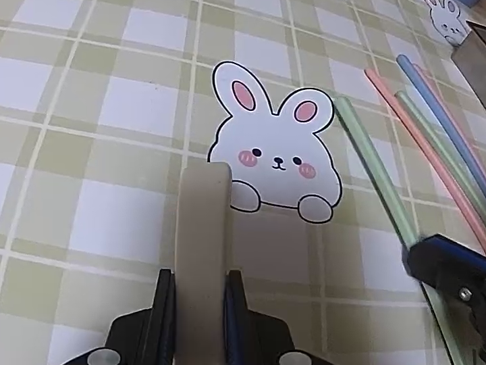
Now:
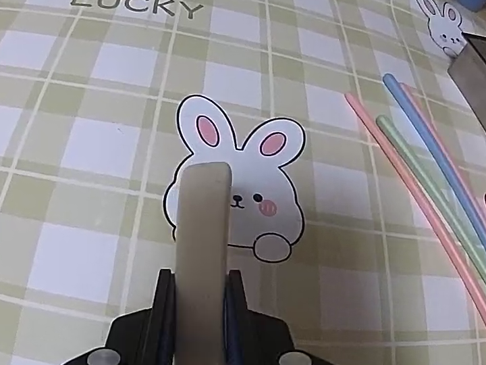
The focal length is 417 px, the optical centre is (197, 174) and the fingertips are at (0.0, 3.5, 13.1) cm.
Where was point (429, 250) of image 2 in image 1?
[452, 218]
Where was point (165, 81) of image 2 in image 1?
[197, 47]
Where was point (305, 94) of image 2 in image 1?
[329, 67]
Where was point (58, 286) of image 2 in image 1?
[103, 246]
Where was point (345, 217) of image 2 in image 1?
[377, 183]
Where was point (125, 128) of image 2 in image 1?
[163, 89]
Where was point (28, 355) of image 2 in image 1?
[70, 323]
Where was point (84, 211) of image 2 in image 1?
[126, 168]
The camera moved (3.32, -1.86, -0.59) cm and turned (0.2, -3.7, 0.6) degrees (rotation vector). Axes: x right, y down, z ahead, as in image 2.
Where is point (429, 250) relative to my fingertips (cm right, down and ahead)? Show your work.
Match in image 1: (452, 218)
Lens distortion: too large to triangulate
Depth by eye ≈ 21.3 cm
Right of the camera ≈ 13.6 cm
Down from the camera ≈ 4.4 cm
From the fingertips = (right, down, depth) − fingertips = (13.6, 4.4, 21.3) − (0.0, 3.5, 13.1) = (13.6, 0.9, 8.2) cm
Between the fingers? no
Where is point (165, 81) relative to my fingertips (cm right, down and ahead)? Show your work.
Match in image 1: (197, 47)
Lens distortion: small
With the camera's turn undone = (197, 47) rotated by (-0.2, 3.7, -0.6) degrees = (223, 48)
Parallax in x = 223 − 165 = 58 px
Pixels from centre = 223 − 197 = 26 px
Depth = (focal length × move right − pixels from centre × move ahead) / parallax = (417 × 3.32 − 26 × (-0.59)) / 58 = (1384.44 − (-15.34)) / 58 = 1399.78 / 58 = 24.1 cm
Right of the camera = (x − centre x) × depth / focal length = (165 − 197) × 24.1 / 417 = -1.8 cm
Down from the camera = (y − centre y) × depth / focal length = (81 − 174) × 24.1 / 417 = -5.4 cm
From the fingertips = (right, down, depth) − fingertips = (-1.8, -5.4, 24.1) − (0.0, 3.5, 13.1) = (-1.8, -8.9, 11.0) cm
Between the fingers? no
